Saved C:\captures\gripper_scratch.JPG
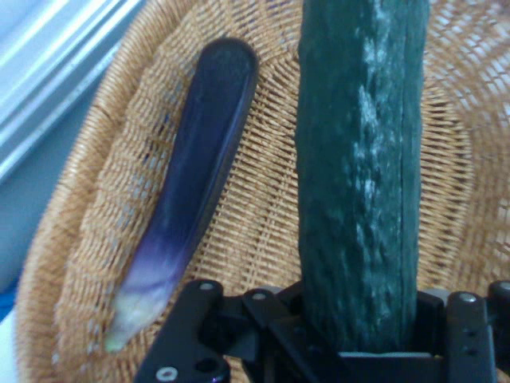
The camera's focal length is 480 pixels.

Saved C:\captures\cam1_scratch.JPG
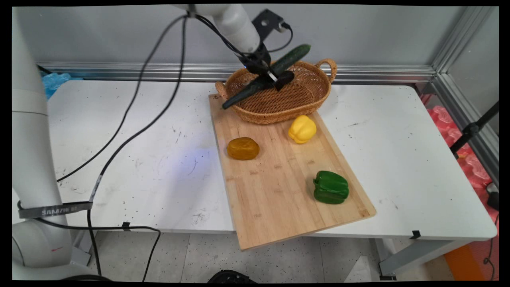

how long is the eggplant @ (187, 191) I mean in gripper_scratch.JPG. 17.9 cm.
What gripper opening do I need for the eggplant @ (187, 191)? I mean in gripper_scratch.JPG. 3.3 cm.
